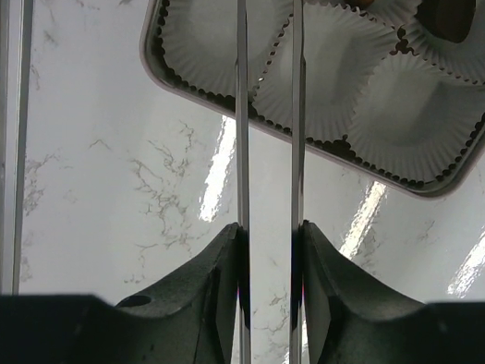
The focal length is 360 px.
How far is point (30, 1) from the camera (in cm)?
22.4
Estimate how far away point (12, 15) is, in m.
0.229
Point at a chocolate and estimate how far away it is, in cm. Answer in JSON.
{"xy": [446, 10], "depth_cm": 18.9}
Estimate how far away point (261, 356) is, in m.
0.334
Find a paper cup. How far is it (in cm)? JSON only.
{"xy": [418, 114], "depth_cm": 22.8}
